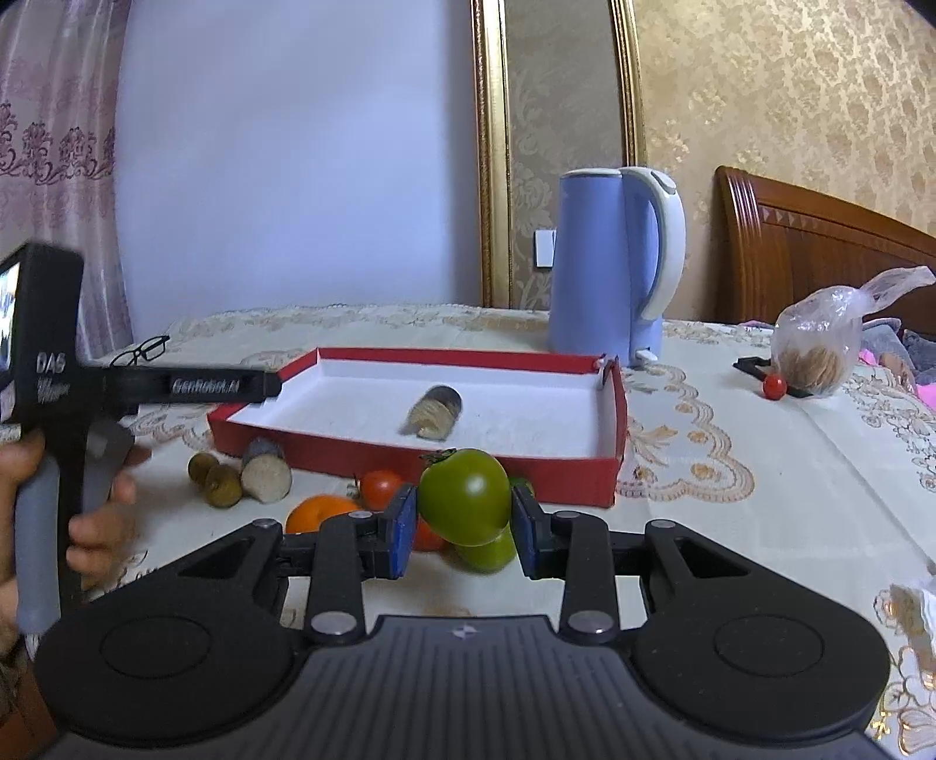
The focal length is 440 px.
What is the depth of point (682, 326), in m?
0.660
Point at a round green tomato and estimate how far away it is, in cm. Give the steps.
Pixel: (465, 496)
Edge pixels: (463, 449), (463, 545)
Span in the image = 545 − 449 = 96 px
Physical span ≈ 3.1 cm
Depth = focal length × physical span ÷ span in the image = 440 × 3.1 ÷ 96 = 14.2 cm
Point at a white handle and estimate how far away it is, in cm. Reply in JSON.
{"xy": [671, 244], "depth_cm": 38.9}
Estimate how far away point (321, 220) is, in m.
1.081
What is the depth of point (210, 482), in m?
0.251
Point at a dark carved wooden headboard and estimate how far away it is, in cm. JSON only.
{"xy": [819, 246], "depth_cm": 87.6}
